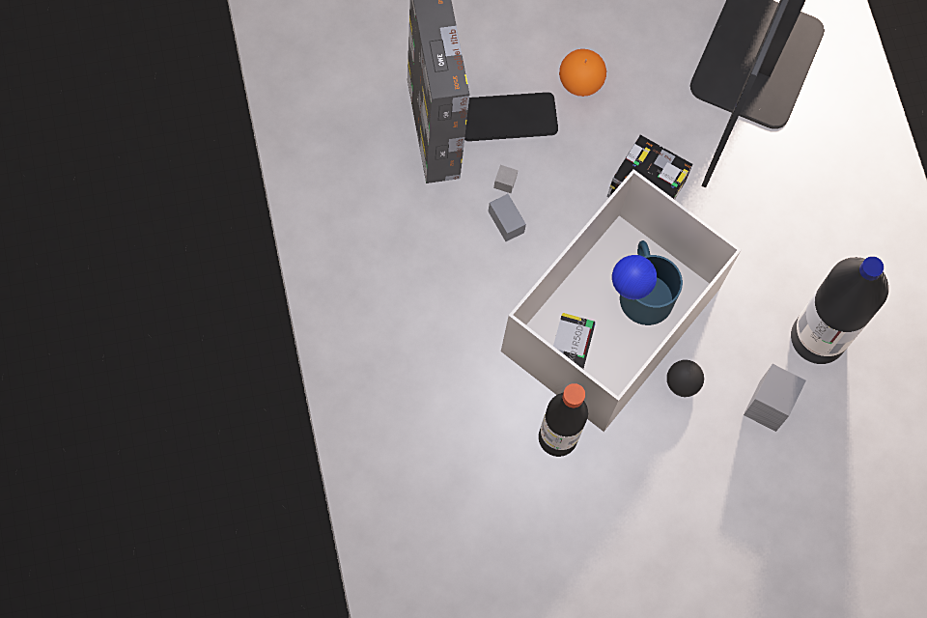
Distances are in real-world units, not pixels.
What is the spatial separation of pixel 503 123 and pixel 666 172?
280 mm

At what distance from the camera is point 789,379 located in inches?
100.32

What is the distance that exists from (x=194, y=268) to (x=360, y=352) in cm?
82.3

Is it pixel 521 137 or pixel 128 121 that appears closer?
pixel 521 137

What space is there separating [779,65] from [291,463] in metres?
1.17

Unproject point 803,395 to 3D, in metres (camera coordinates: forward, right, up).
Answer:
(2.634, 0.522, -0.133)

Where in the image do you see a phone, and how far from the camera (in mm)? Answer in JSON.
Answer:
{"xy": [511, 117], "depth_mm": 2757}

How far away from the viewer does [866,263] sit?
237.5 cm

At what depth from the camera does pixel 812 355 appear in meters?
2.63

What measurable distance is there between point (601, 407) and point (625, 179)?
1.123ft

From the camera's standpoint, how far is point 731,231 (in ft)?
8.92

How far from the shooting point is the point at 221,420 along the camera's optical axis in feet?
10.66

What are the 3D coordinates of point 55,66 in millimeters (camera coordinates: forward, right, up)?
(3476, -826, 491)

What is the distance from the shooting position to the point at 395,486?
2557 mm

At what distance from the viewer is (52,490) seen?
3.19 m

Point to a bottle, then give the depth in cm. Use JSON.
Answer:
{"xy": [840, 309], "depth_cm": 243.9}

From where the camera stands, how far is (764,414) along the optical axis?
101.35 inches

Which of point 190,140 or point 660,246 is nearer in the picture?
point 660,246

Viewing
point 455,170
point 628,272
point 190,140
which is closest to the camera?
point 628,272
